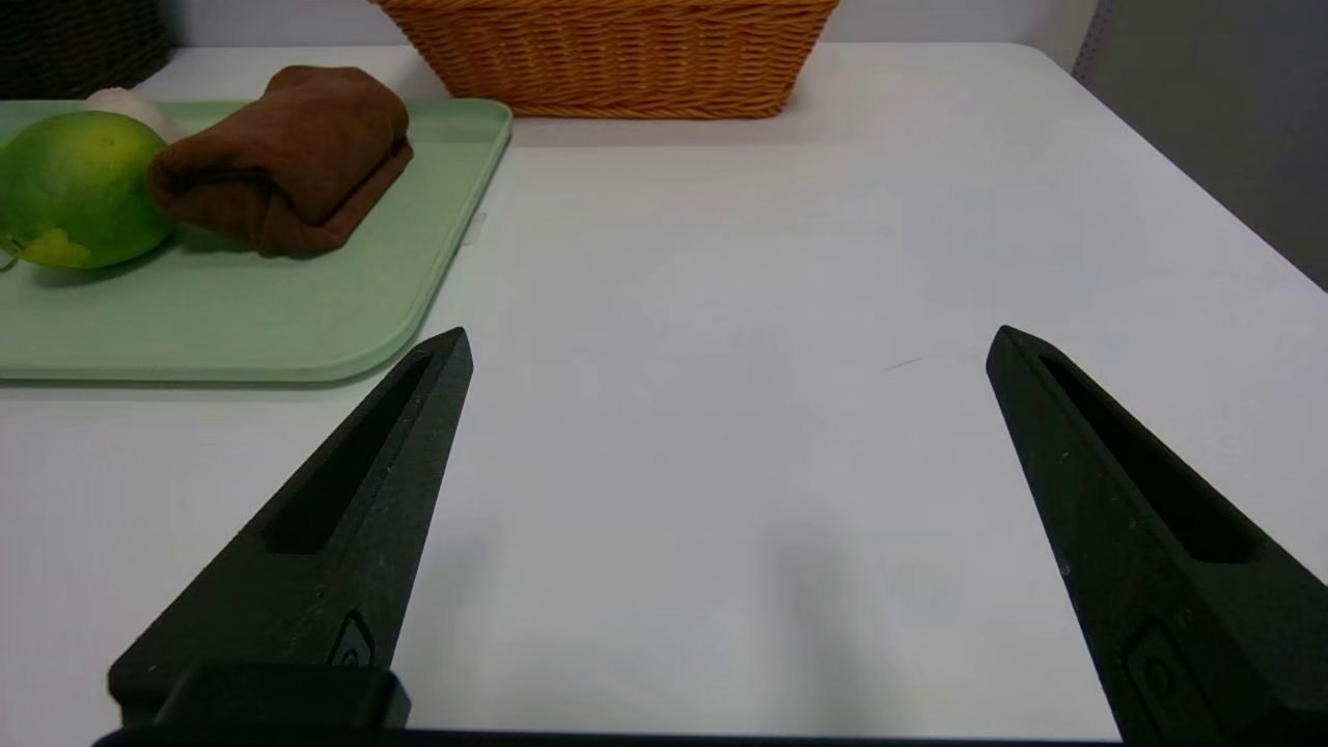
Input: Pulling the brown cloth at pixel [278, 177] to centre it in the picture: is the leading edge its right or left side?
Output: right
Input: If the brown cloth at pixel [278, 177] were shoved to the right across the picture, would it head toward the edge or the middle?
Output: the middle
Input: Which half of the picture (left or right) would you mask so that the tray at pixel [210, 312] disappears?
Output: left
